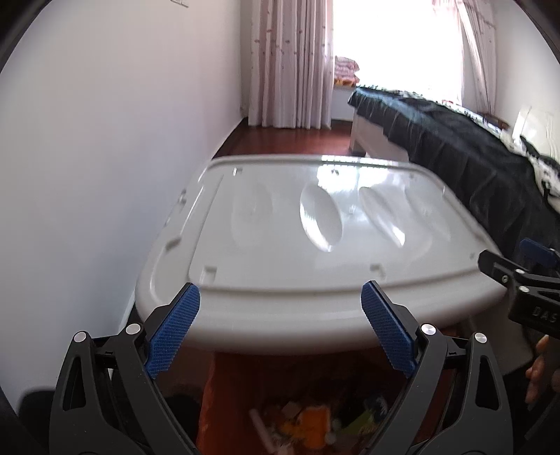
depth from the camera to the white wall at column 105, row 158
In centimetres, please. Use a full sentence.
The z-distance from the camera to the white wall at column 105, row 158 is 37.9 cm.

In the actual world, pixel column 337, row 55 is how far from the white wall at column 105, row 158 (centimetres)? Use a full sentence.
Pixel column 337, row 55 and the white wall at column 105, row 158 are 224.0 cm apart.

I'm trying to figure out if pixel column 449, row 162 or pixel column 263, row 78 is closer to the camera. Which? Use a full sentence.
Checking pixel column 449, row 162 against pixel column 263, row 78, the one with less depth is pixel column 449, row 162.

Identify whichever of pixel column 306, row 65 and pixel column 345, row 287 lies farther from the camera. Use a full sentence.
Of pixel column 306, row 65 and pixel column 345, row 287, the more remote from the camera is pixel column 306, row 65.

